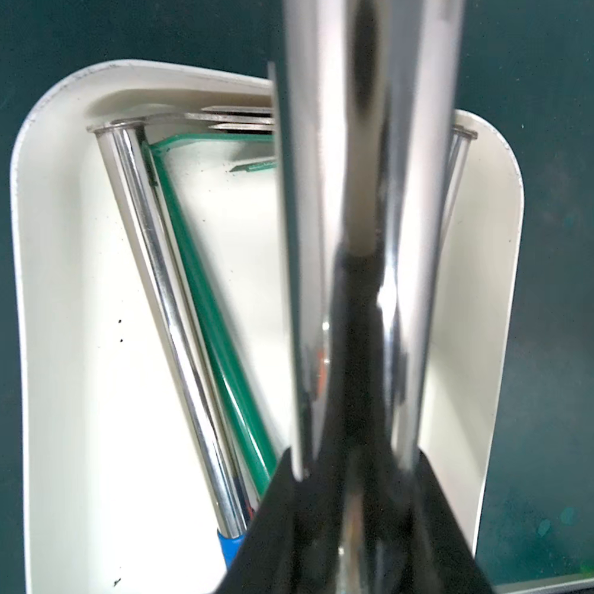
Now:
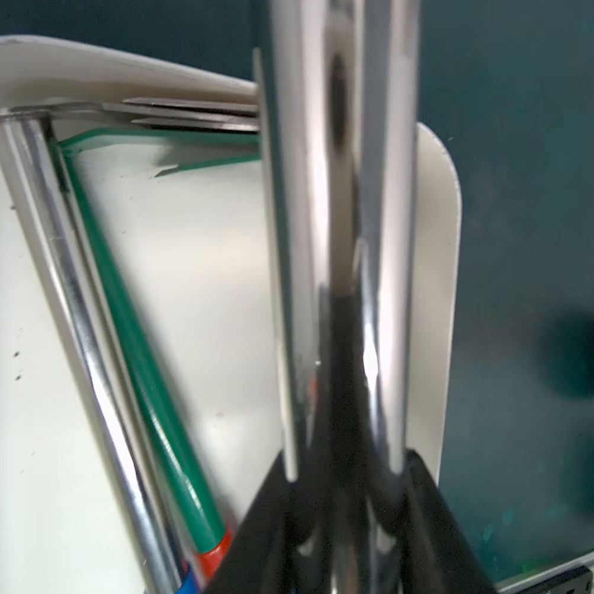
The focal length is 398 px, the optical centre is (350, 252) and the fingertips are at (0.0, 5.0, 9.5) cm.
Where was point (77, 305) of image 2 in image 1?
[165, 286]
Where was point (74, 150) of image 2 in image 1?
[162, 150]
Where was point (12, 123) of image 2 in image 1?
[114, 132]
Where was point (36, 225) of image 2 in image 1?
[132, 217]
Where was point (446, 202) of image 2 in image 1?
[508, 199]
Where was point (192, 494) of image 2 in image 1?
[257, 452]
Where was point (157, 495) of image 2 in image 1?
[228, 450]
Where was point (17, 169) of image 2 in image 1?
[118, 169]
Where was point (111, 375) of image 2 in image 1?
[191, 345]
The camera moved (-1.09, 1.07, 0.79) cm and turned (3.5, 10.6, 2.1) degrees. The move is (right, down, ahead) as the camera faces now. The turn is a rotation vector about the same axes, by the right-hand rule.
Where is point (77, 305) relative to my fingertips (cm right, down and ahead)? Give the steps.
Same point in image 1: (165, 286)
Lens distortion: small
Without the rotation = (165, 286) rotated by (-3.5, -10.6, -2.1) degrees = (66, 325)
Disparity in y = 325 − 305 = 20 px
Pixels from centre = 325 − 252 = 73 px
Depth = (focal length × move down − pixels from centre × move ahead) / disparity = (398 × 1.07 − 73 × 0.79) / 20 = (425.86 − 57.67) / 20 = 368.19 / 20 = 18.4 cm
Right of the camera ≈ -12.6 cm
Down from the camera ≈ 2.3 cm
From the fingertips = (right, down, depth) − fingertips = (-12.6, 2.3, 18.4) − (0.0, 5.0, 9.5) = (-12.6, -2.7, 8.9) cm
Would the fingertips close on that exact spot? no
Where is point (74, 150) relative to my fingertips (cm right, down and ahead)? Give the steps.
Same point in image 1: (162, 150)
Lens distortion: small
Without the rotation = (162, 150) rotated by (-3.5, -10.6, -2.1) degrees = (62, 174)
Disparity in y = 174 − 150 = 24 px
Pixels from centre = 174 − 252 = -78 px
Depth = (focal length × move down − pixels from centre × move ahead) / disparity = (398 × 1.07 − (-78) × 0.79) / 24 = (425.86 − (-61.62)) / 24 = 487.48 / 24 = 20.3 cm
Right of the camera ≈ -14.1 cm
Down from the camera ≈ -4.9 cm
From the fingertips = (right, down, depth) − fingertips = (-14.1, -4.9, 20.3) − (0.0, 5.0, 9.5) = (-14.1, -9.9, 10.8) cm
Would the fingertips close on that exact spot? no
